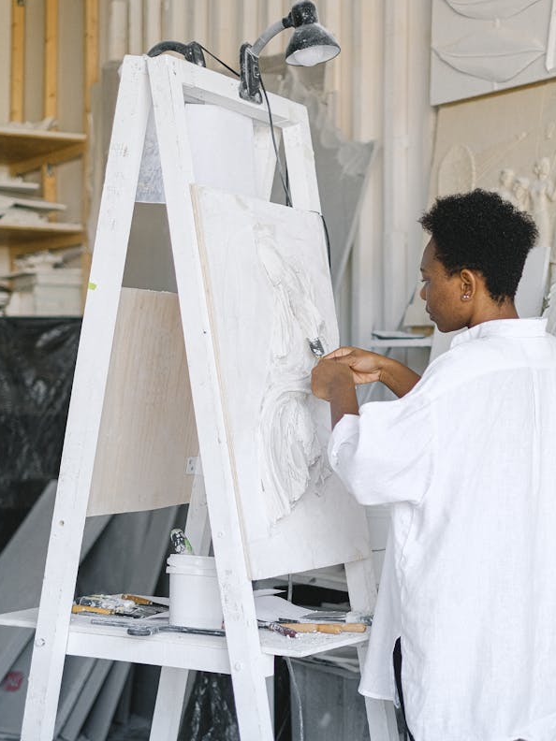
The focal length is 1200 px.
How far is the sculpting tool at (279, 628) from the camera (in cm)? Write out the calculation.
Opposite edges: (257, 622), (295, 633)
Actual span parallel to the image plane: about 7.0 cm
Span in pixels = sqrt((295 - 257)^2 + (633 - 622)^2) = 40 px
Depth = focal length * actual span / span in pixels = 1200 * 7.0 / 40 = 210.0 cm
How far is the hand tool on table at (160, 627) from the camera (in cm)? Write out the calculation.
Opposite edges: (92, 625), (222, 629)
Actual span parallel to the image plane: about 23.0 cm
Span in pixels = sqrt((222 - 92)^2 + (629 - 625)^2) = 130 px
Depth = focal length * actual span / span in pixels = 1200 * 23.0 / 130 = 212.3 cm
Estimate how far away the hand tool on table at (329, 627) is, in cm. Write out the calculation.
Opposite edges: (282, 626), (367, 629)
Actual span parallel to the image plane: about 15.1 cm
Span in pixels = sqrt((367 - 282)^2 + (629 - 626)^2) = 85 px
Depth = focal length * actual span / span in pixels = 1200 * 15.1 / 85 = 213.2 cm
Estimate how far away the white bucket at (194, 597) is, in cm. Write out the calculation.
Opposite edges: (194, 554), (194, 629)
Actual span parallel to the image plane: about 13.2 cm
Span in pixels = 629 - 554 = 75 px
Depth = focal length * actual span / span in pixels = 1200 * 13.2 / 75 = 211.2 cm
